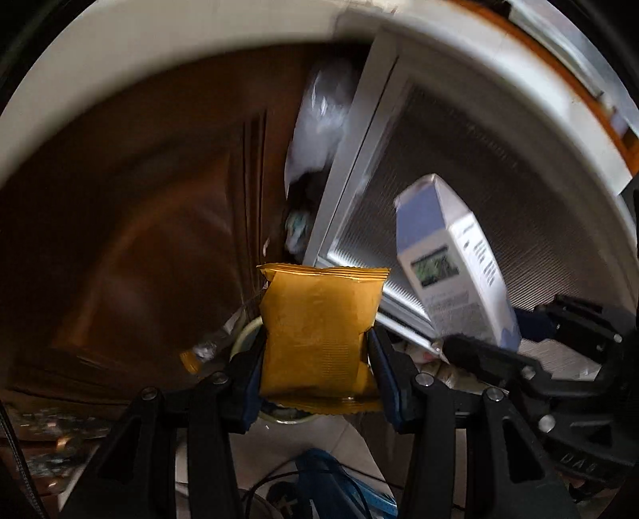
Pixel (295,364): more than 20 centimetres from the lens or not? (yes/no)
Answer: No.
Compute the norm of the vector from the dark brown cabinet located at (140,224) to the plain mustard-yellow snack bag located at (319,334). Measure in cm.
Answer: 11.6 centimetres.
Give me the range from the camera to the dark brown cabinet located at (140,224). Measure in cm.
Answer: 11.2 centimetres.
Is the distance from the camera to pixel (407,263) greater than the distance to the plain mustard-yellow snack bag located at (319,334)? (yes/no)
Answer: Yes.
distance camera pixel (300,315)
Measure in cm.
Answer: 10.0 centimetres.
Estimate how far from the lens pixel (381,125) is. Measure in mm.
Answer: 180 millimetres.
